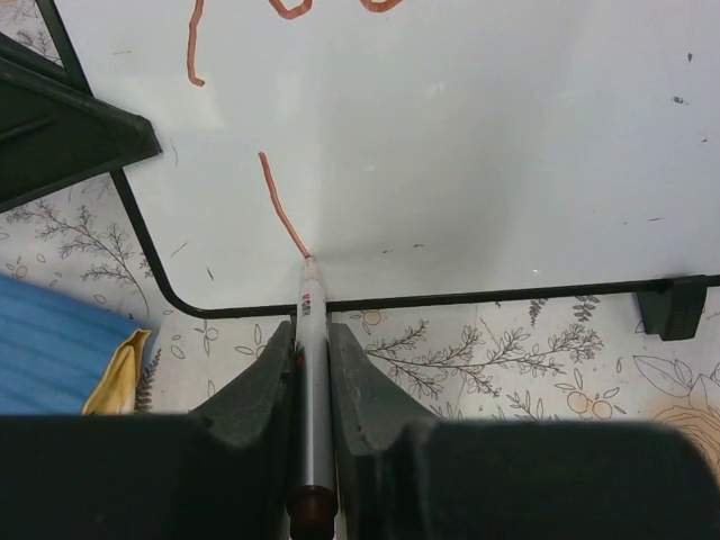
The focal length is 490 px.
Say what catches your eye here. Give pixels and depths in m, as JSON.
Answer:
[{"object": "whiteboard", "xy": [513, 136], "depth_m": 0.180}, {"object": "white marker", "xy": [309, 372], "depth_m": 0.116}, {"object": "short slanted stroke", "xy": [275, 198], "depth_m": 0.194}]

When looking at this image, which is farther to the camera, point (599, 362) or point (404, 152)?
point (599, 362)

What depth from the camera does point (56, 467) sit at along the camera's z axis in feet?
0.100

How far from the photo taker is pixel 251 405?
8.3 centimetres

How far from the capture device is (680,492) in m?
0.033

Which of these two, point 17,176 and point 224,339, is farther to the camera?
point 224,339

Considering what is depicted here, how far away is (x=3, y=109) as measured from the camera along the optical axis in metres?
0.159

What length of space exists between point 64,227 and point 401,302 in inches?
8.37

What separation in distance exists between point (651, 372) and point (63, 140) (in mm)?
268

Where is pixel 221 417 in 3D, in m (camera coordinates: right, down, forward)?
(-0.022, 0.023, 0.074)

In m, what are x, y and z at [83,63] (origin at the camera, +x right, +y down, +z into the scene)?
(-0.097, -0.073, 0.163)

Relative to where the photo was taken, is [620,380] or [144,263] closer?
[620,380]

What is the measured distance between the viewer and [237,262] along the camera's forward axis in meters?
0.212

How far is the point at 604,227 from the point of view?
0.662 feet

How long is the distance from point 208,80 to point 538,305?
0.596 ft

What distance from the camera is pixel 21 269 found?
277 millimetres

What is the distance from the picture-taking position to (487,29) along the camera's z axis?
0.159 meters

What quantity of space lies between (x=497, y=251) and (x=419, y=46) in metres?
0.089
